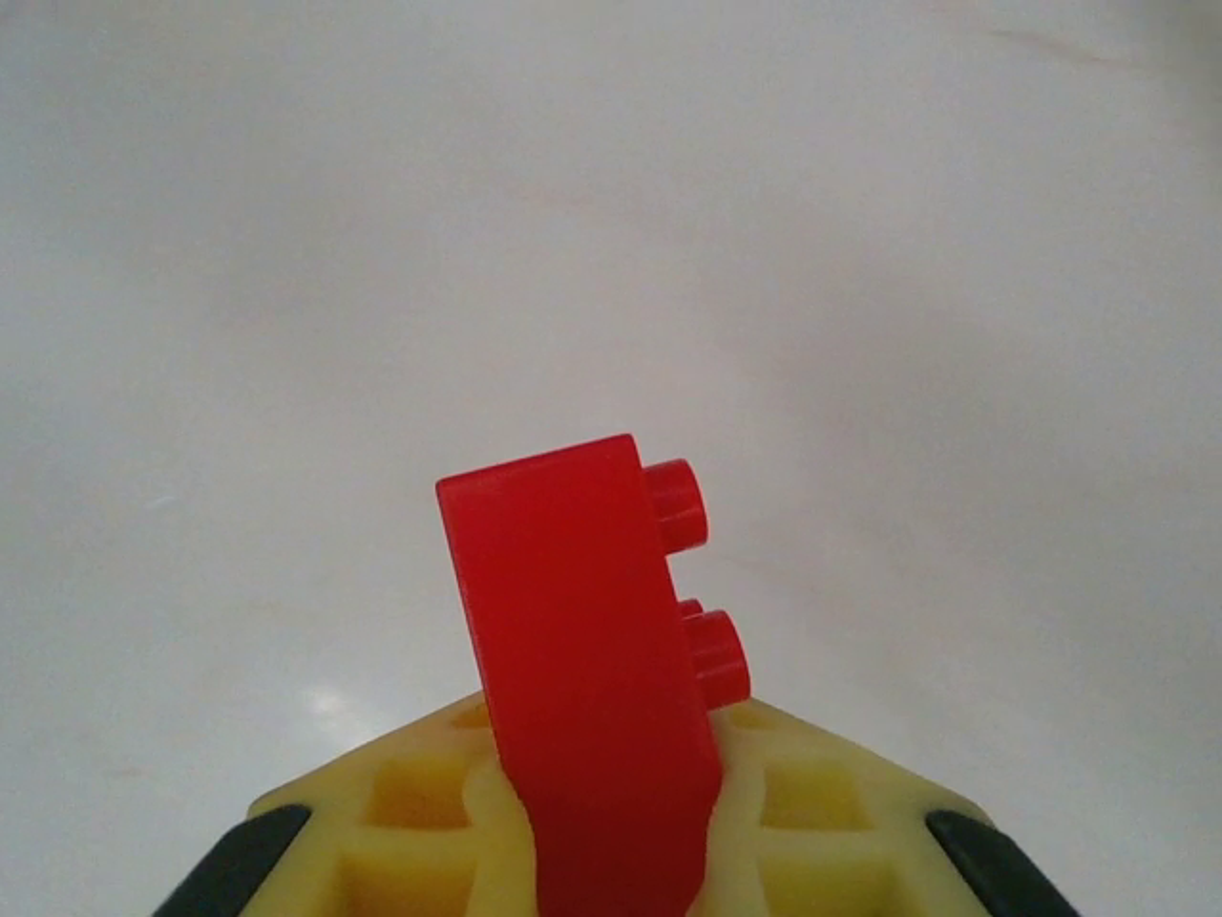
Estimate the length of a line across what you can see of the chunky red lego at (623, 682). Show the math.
Real size ≈ 2.4 cm
Opposite edges: (491, 715), (741, 653)
Size in pixels = √((741 - 491)² + (715 - 653)²) = 258 px
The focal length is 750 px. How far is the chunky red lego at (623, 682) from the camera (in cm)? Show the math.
Depth = focal length × real size / size in pixels = 750 × 2.4 / 258 = 7.0 cm
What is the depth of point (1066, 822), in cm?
16.6
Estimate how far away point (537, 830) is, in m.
0.061
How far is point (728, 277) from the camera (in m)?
0.197
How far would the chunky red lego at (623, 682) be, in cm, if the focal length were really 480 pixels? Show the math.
Depth = focal length × real size / size in pixels = 480 × 2.4 / 258 = 4.5 cm
